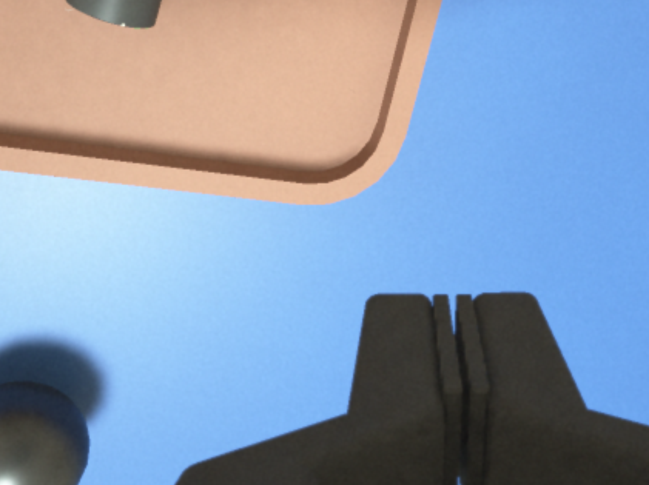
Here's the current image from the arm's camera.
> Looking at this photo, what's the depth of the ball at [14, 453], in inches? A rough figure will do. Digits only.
9
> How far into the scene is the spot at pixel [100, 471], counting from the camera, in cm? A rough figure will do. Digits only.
29
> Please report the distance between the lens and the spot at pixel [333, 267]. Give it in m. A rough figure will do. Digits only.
0.27
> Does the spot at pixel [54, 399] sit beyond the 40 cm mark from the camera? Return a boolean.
False
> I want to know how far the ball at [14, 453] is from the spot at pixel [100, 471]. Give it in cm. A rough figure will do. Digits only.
6
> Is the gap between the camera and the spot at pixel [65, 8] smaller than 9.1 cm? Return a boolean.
False
